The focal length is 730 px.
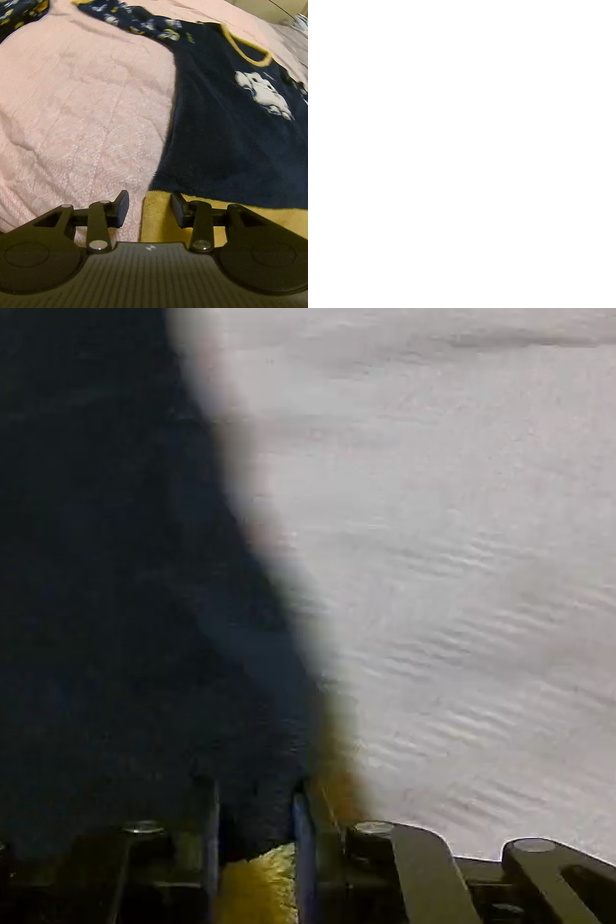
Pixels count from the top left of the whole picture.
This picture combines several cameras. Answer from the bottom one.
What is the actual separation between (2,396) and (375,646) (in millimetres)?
153

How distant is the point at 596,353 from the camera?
6.71 inches

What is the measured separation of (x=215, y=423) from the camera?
0.672ft

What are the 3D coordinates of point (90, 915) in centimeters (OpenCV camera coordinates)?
(-2.3, 3.3, 7.4)

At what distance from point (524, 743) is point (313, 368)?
11.7 centimetres

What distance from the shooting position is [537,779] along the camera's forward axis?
14.1 cm

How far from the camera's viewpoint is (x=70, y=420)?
207 millimetres

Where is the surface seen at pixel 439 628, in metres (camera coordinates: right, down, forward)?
(0.029, 0.003, 0.159)

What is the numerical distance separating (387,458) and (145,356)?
0.09 metres

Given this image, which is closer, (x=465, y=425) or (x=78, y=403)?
(x=465, y=425)

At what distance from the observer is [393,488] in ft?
0.57

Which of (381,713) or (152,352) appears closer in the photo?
(381,713)

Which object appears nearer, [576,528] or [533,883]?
[533,883]

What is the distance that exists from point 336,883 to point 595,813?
7.0cm

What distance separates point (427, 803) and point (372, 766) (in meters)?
0.01

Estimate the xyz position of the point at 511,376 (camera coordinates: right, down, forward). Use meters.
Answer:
(0.052, -0.060, 0.176)

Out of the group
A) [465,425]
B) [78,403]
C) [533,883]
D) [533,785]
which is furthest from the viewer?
[78,403]

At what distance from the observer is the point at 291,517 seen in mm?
184

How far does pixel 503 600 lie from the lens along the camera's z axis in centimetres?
15.7

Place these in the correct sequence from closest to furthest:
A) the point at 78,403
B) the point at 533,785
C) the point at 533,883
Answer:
the point at 533,883 → the point at 533,785 → the point at 78,403

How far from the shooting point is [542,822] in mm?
138

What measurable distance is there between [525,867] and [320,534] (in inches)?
4.30

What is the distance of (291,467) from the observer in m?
0.19
